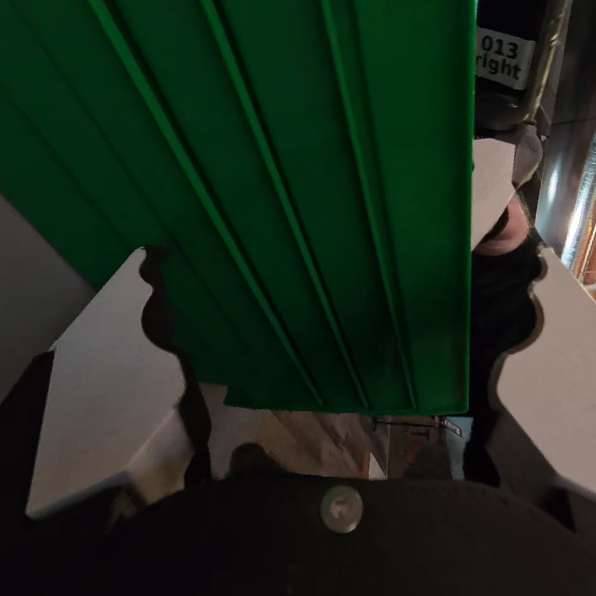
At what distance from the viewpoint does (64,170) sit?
0.138 m

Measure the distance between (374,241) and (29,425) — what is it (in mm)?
96

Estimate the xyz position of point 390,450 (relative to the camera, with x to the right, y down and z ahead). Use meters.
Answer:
(1.263, 1.930, 4.589)

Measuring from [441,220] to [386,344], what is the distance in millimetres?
65

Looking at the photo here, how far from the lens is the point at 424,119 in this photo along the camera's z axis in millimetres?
87

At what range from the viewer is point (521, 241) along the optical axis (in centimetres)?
22.2

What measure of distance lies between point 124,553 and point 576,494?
0.215ft

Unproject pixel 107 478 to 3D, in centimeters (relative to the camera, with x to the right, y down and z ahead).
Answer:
(-3.0, 2.8, 6.4)

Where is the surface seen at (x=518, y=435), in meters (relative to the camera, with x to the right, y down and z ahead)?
(0.041, 0.024, 0.060)

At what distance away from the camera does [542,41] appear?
0.522 feet

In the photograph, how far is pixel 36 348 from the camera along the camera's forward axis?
174mm

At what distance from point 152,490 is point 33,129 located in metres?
0.129

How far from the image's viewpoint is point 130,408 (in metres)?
0.074

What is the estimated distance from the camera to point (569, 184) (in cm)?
379.7

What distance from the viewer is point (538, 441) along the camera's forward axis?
58 millimetres

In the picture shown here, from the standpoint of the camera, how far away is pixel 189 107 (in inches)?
4.15
